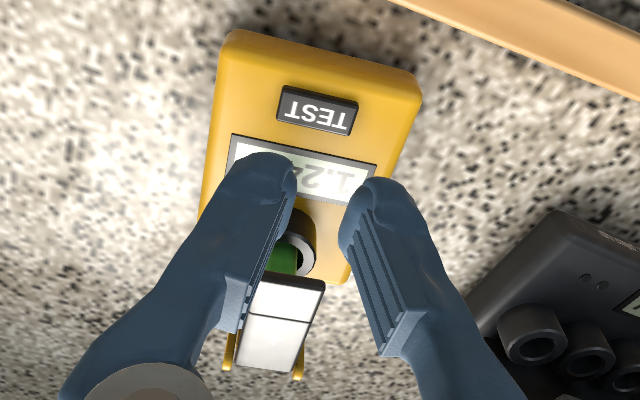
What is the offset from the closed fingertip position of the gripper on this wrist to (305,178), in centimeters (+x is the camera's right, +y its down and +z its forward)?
(-0.6, -0.9, 7.8)

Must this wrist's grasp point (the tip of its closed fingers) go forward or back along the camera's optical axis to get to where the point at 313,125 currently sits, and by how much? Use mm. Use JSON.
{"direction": "forward", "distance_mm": 60}

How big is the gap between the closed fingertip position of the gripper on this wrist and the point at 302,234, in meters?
0.079

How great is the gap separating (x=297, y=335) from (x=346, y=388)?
0.191 meters

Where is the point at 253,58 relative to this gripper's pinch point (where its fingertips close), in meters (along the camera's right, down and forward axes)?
(-0.024, -0.051, 0.048)

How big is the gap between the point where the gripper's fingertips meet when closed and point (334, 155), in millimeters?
75

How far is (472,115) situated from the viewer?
0.694 ft

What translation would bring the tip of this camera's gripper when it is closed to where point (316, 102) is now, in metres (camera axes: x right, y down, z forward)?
(-0.001, -0.037, 0.054)

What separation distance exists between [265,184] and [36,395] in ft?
1.115

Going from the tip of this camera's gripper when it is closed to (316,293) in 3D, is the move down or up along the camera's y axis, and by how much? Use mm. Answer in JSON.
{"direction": "down", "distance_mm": 31}

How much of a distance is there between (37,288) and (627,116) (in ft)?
1.054

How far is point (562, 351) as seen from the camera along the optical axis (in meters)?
0.247

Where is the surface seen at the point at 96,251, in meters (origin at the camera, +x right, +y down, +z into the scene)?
(-0.122, 0.028, 0.259)

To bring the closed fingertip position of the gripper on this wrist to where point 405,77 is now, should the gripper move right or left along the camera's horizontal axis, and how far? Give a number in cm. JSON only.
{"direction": "right", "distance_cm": 3.4}

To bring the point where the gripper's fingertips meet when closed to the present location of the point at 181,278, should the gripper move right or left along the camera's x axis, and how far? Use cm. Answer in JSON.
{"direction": "left", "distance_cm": 2.4}

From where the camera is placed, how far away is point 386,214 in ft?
0.356

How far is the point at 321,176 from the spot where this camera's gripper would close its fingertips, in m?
0.078

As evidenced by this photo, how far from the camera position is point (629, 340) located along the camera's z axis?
0.880 ft

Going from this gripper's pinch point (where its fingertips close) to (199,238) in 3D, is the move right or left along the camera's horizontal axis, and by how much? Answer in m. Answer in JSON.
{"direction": "left", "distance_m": 0.023}

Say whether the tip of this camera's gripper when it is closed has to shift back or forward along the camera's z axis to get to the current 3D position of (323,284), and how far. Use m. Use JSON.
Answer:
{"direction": "forward", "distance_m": 0.036}
